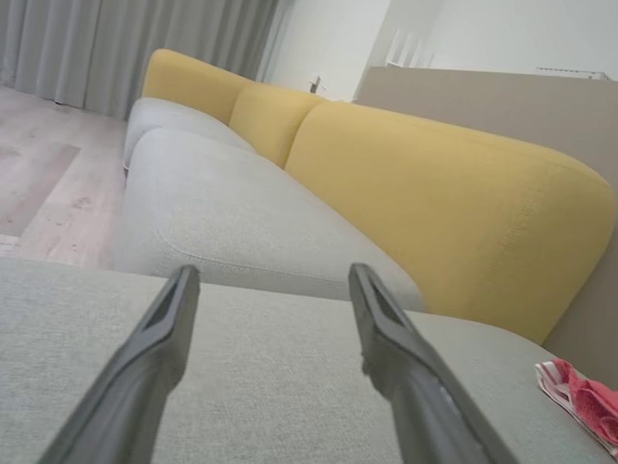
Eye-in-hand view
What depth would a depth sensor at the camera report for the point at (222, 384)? About 0.8 feet
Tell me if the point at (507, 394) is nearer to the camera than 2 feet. Yes
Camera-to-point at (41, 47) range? About 9.0 feet
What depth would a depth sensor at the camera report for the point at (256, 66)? About 11.4 feet
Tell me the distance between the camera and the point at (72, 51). About 9.3 feet
